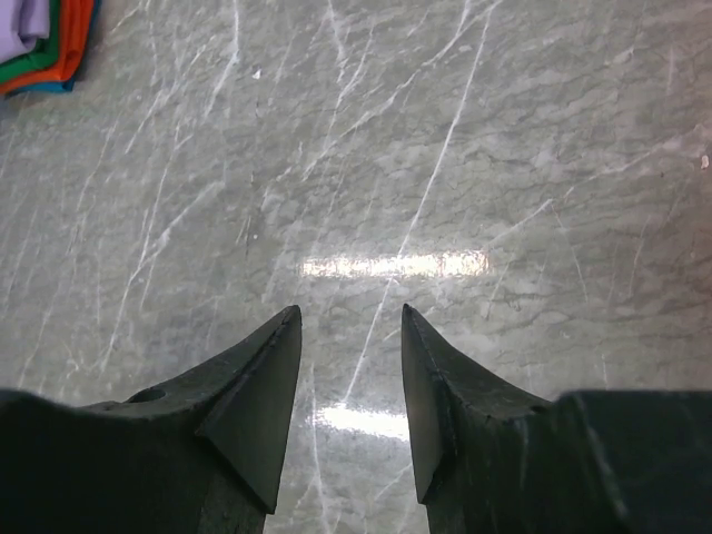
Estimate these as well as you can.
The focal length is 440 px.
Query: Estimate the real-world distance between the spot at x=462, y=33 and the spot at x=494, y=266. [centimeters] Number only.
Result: 17.8
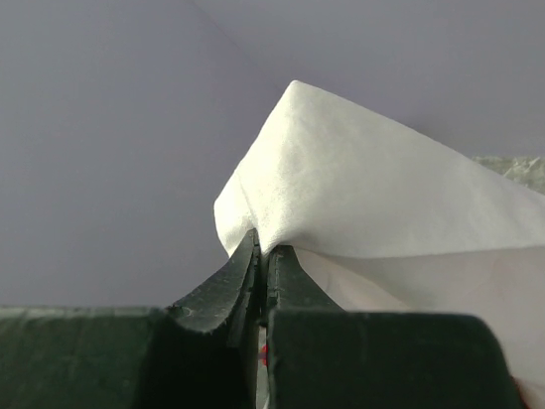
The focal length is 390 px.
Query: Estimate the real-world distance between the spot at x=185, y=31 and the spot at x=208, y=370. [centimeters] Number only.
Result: 83.4
